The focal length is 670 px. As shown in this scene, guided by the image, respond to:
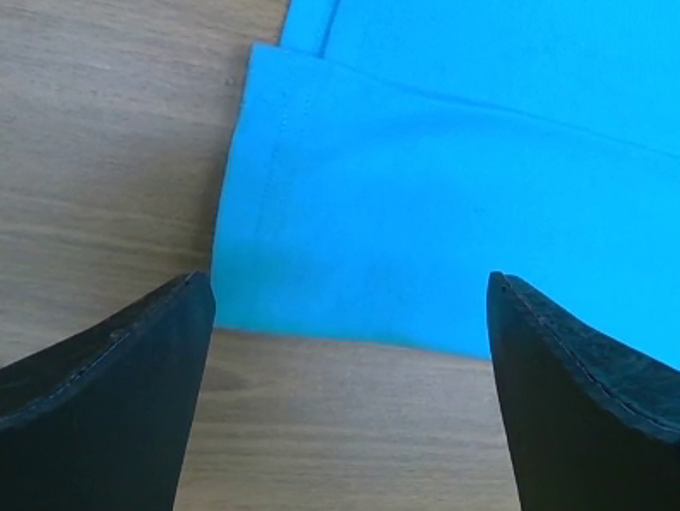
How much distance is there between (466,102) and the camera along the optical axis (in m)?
0.228

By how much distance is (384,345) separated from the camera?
0.235 m

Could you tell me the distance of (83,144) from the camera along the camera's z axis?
0.201 m

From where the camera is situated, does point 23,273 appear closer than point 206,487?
Yes

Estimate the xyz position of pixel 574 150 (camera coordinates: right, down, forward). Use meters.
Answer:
(0.086, -0.039, 0.240)

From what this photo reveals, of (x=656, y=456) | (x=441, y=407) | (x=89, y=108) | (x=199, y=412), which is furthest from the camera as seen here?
(x=441, y=407)

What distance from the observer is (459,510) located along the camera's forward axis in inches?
9.89

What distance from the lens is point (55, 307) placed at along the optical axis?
206 millimetres

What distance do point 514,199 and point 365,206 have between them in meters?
0.056

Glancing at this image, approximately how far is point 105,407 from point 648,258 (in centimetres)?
22.1

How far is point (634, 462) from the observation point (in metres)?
0.067

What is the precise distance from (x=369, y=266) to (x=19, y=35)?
0.126m

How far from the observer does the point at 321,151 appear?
0.218 metres

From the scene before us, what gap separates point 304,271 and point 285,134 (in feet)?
0.147

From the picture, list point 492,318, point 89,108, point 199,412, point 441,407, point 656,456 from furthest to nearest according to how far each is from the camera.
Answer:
1. point 441,407
2. point 199,412
3. point 89,108
4. point 492,318
5. point 656,456

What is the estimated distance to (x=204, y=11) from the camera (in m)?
0.203

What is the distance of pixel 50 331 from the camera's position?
20.7cm

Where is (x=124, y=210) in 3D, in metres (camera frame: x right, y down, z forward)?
(-0.065, -0.014, 0.206)

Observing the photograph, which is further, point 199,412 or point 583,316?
point 583,316

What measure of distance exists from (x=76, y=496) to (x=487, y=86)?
0.188 metres

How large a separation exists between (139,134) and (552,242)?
0.148 meters

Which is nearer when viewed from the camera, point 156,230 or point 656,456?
point 656,456

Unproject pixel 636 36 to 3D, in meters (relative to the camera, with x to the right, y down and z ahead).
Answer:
(0.111, -0.082, 0.240)
